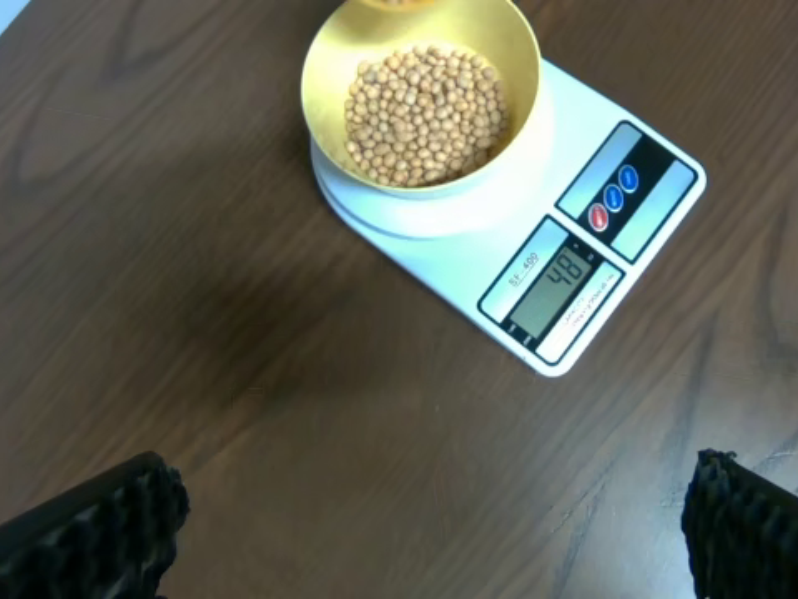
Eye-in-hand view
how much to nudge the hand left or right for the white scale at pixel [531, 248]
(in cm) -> right: 5.3 centimetres
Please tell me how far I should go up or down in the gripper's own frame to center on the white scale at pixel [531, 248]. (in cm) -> down: 3.6 centimetres
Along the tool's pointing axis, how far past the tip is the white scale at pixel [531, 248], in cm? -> approx. 21.4 centimetres
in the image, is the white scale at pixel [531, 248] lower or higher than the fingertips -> higher
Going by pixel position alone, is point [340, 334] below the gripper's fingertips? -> no
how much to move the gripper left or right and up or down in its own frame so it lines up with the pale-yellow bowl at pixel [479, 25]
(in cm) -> right: 2.3 centimetres, then up: 7.7 centimetres
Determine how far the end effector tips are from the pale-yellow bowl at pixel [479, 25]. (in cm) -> approx. 26.4 centimetres
